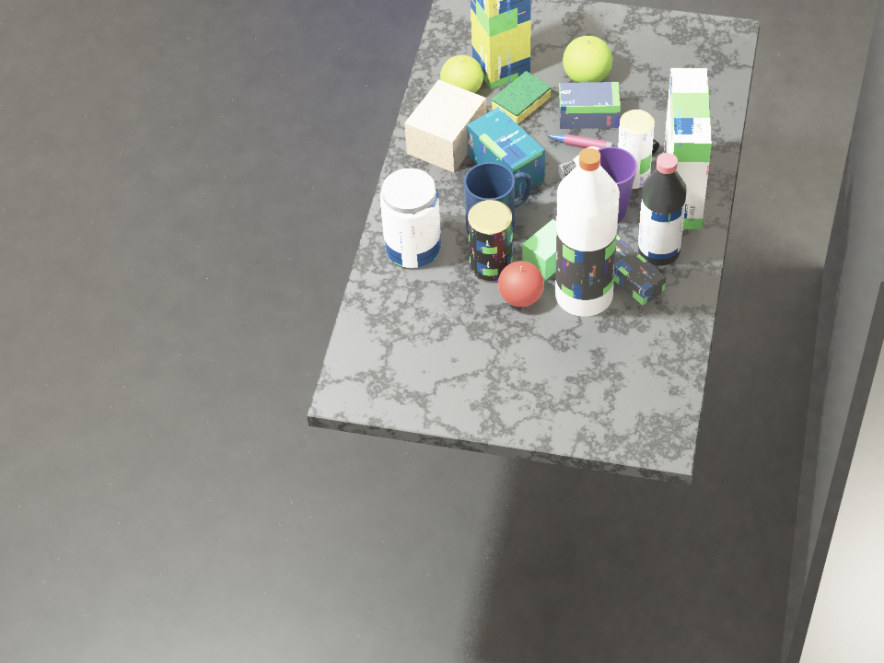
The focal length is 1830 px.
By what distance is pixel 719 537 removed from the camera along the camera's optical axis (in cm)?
327.7

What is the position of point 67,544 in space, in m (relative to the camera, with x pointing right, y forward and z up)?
(-0.678, 3.319, -0.386)

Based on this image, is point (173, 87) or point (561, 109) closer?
point (561, 109)

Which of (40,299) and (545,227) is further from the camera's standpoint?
(40,299)

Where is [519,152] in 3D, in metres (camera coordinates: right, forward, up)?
(0.122, 2.876, 0.281)

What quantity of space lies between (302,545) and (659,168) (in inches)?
41.29

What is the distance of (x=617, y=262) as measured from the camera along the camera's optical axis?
9.137 ft

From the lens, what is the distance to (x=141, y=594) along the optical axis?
3.252m

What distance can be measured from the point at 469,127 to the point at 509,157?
92mm

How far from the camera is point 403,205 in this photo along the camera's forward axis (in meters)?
2.727

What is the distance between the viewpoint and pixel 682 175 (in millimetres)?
2764

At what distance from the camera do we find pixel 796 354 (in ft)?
11.518

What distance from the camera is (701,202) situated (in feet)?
9.222

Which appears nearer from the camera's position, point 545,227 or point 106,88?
point 545,227

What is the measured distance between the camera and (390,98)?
3.958 metres

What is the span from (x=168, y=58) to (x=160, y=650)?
4.772ft

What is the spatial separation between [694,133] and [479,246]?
36.1cm

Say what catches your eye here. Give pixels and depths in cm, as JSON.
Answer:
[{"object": "can", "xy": [637, 142], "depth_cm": 282.6}, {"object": "jar", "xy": [411, 217], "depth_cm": 273.8}]
